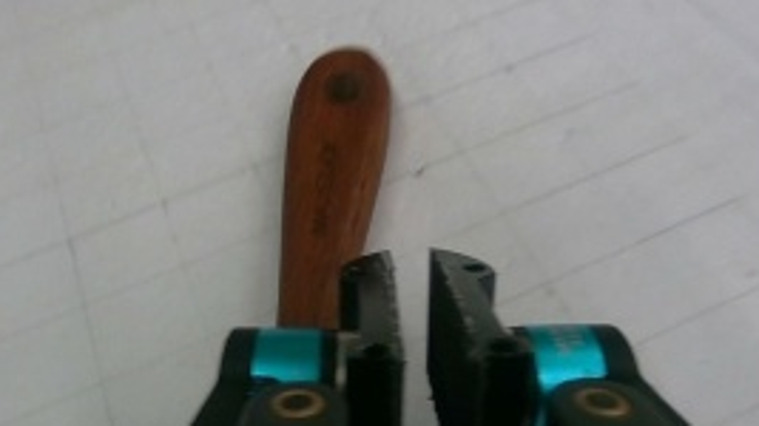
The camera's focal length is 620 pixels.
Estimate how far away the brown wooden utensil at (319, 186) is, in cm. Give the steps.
Actual size: about 2.0 cm
Endpoints: (286, 184), (377, 192)
Size in pixels = sqrt((377 - 286)^2 + (192 - 184)^2) = 91 px
Depth = focal length * actual size / size in pixels = 620 * 2.0 / 91 = 13.6 cm
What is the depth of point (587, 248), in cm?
13.3
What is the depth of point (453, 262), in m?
0.092
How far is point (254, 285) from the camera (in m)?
0.137
